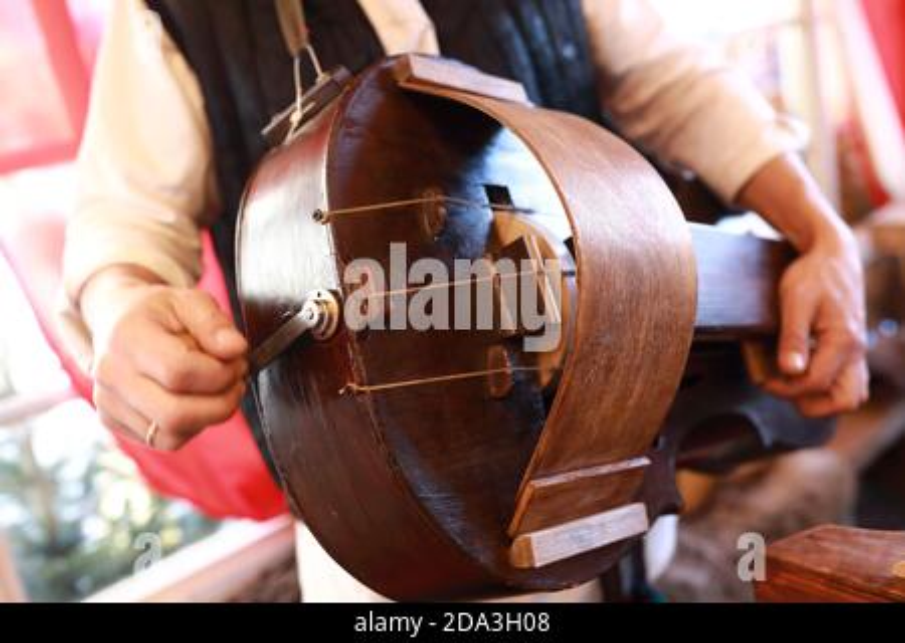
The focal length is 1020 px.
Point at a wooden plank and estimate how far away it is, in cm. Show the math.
Pixel: (578, 537)
Edges: (509, 557), (646, 515)
Size in the image = sqrt((646 - 509)**2 + (557 - 515)**2) = 143 px
Physical size ~ 8.1 cm
Depth = focal length * physical size / size in the image = 1020 * 8.1 / 143 = 57.8 cm
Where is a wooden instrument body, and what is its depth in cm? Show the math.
Pixel: (459, 435)
Edges: (391, 61), (511, 591)
Size in the image = sqrt((511 - 391)**2 + (591 - 61)**2) = 543 px
Physical size ~ 30.7 cm
Depth = focal length * physical size / size in the image = 1020 * 30.7 / 543 = 57.7 cm
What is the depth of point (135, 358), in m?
0.58
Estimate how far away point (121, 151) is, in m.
0.73
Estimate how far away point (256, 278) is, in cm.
60.8
